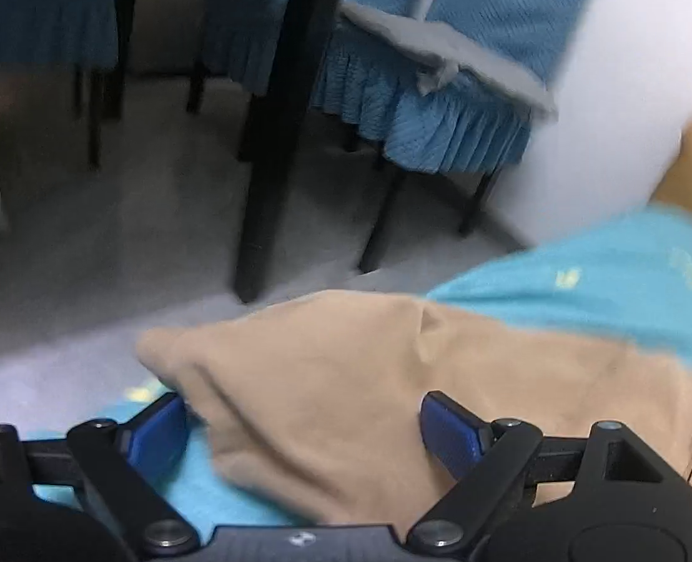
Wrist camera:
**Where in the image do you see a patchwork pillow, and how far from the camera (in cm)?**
patchwork pillow not found

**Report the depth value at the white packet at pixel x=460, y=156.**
not found

